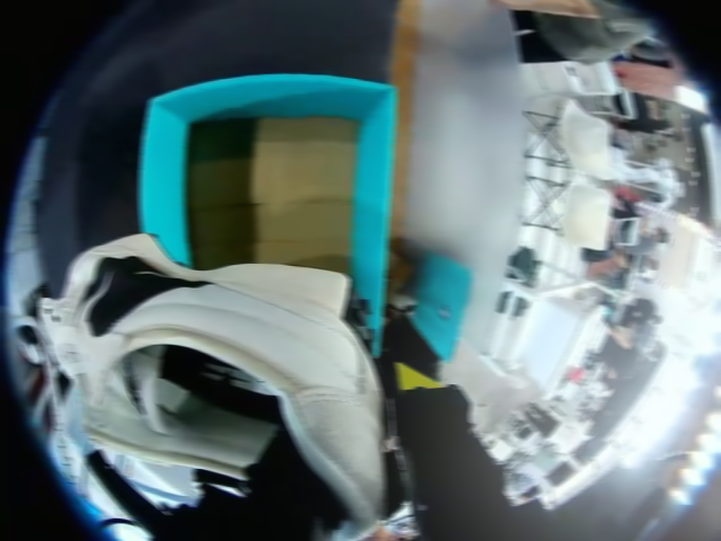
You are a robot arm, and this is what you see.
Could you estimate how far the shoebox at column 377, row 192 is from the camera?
I'd say 0.278 m.
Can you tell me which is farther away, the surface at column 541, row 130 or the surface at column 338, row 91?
Farther: the surface at column 541, row 130
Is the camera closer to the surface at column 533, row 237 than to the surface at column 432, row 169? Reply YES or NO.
NO.
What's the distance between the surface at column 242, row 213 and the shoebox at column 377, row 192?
0.219 m or so.
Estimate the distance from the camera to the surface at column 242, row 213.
About 0.325 m from the camera.
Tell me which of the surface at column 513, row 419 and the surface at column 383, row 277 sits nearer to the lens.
The surface at column 383, row 277, I think.
